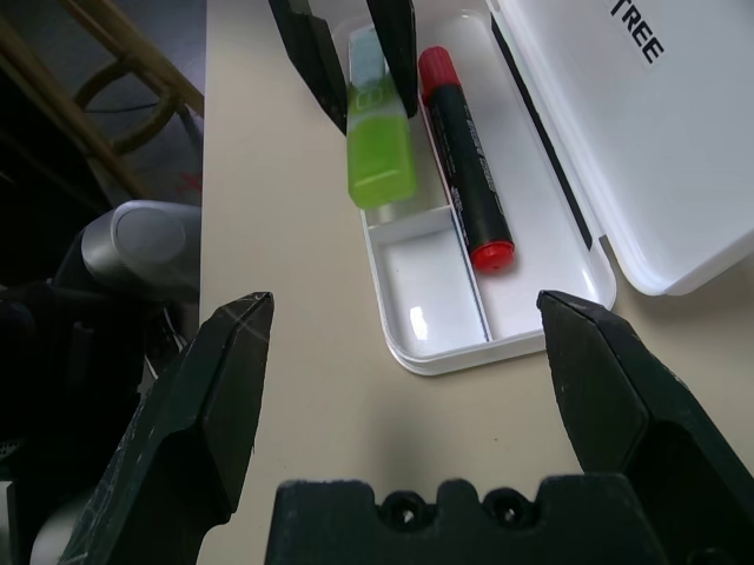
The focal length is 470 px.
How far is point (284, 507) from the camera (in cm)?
6.1
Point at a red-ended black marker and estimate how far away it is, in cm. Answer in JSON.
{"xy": [488, 240], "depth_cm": 17.9}
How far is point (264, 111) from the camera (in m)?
0.265
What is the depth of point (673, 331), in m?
0.164
